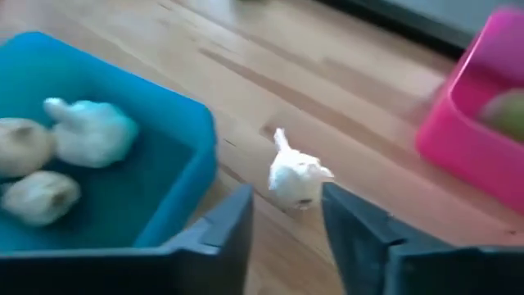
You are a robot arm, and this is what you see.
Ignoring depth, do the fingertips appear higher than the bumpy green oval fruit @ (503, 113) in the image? No.
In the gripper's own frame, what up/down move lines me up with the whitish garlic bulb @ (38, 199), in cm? Shift 4.1 cm down.
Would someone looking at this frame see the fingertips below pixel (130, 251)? No.
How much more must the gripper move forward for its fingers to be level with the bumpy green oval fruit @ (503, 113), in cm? About 10.4 cm along the axis.
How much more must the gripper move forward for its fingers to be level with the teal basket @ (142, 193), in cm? About 9.3 cm along the axis.
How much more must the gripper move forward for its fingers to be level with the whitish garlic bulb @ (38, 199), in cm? About 5.9 cm along the axis.
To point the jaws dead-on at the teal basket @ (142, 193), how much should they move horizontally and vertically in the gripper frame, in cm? Go 11.3 cm to the left and 5.6 cm down.
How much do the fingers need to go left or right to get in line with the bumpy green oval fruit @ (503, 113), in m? My estimate is 0.171 m to the right.
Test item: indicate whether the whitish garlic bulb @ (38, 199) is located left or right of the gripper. Should be left.
